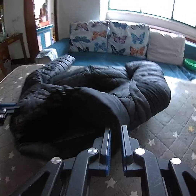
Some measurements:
more distant of pixel <152, 19> / pixel <165, 41> ... Pixel <152, 19>.
more distant of pixel <143, 8> / the white pillow at <167, 49> ... Pixel <143, 8>.
the blue bedding at <95, 57> distance from viewpoint ... 1.4 metres.
pixel <56, 42> z-depth ... 1.5 metres.
range to pixel <131, 36> ... 1.4 metres.
spatial distance the blue bedding at <95, 57> to the white pillow at <167, 49> ... 1.0 metres.
pixel <108, 42> range from camera ... 1.5 metres.
